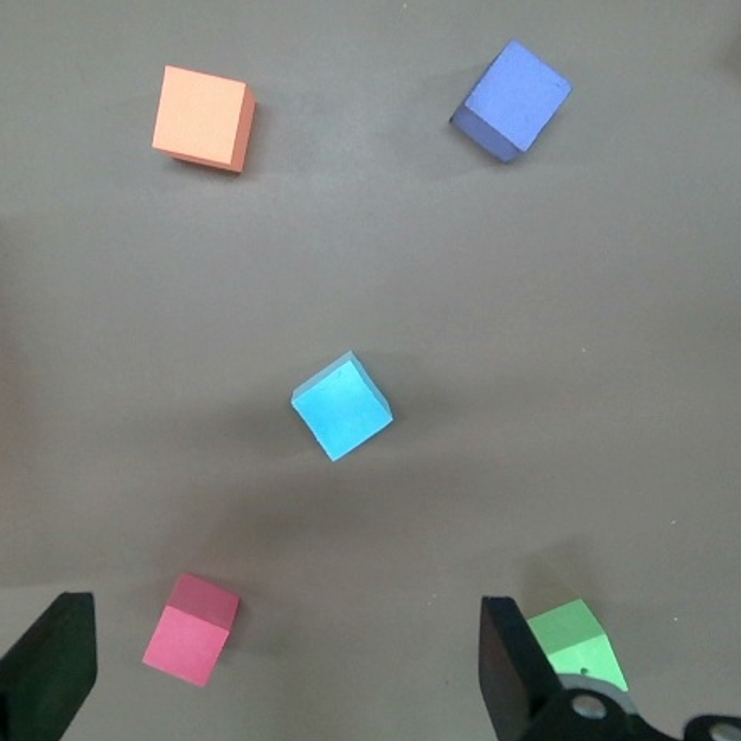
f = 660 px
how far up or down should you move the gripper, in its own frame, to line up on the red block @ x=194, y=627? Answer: Down by 0.195 metres
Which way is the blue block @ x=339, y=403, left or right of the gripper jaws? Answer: Right
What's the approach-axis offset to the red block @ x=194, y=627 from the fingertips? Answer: 0.372 metres
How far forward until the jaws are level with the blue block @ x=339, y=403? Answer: 0.353 metres
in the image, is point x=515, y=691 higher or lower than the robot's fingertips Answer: Lower
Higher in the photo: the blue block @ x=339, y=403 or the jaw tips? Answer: The blue block @ x=339, y=403
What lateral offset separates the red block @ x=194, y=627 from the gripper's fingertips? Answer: Left by 0.107 metres
